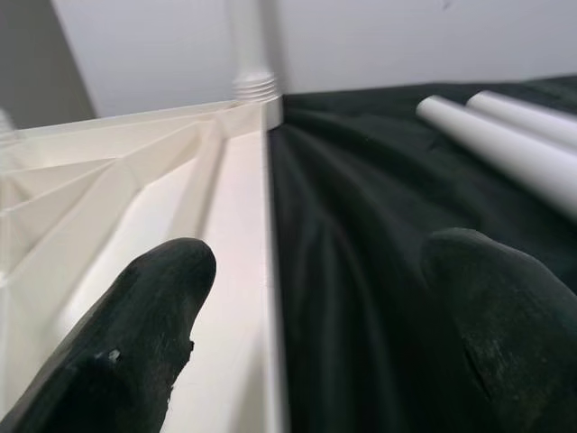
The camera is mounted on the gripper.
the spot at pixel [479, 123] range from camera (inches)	12.1
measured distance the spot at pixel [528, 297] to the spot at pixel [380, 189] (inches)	7.8
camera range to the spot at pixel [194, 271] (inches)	3.4
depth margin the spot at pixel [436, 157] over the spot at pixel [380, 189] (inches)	1.6
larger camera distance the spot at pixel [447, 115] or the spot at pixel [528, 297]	spot at pixel [447, 115]
